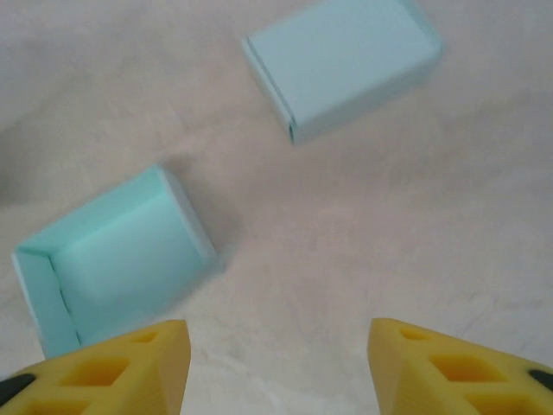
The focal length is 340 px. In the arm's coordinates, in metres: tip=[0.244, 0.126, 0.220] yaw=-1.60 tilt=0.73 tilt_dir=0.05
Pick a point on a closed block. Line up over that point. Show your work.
Closed block: at (346, 60)
Spot straight below the gripper: (294, 313)
Gap right in the image ≈ 0.052 m
Gap up in the image ≈ 0.215 m
Image right, in the arm's axes = (cos(yaw), sin(yaw)) = (cos(-1.60), sin(-1.60)) = (-0.029, -1.000)
Image up, in the arm's axes = (-sin(yaw), cos(yaw)) = (1.000, -0.029)
Move = gap right * image right + gap up * image up = 0.052 * (-0.029, -1.000) + 0.215 * (1.000, -0.029) = (0.213, -0.058) m
Target = tip + move = (0.244, 0.126) + (0.213, -0.058) = (0.457, 0.068) m
Length of the move = sqrt(0.213^2 + (-0.058)^2) = 0.221 m
Already lined up (within 0.02 m)? 0.221 >= 0.02, so no
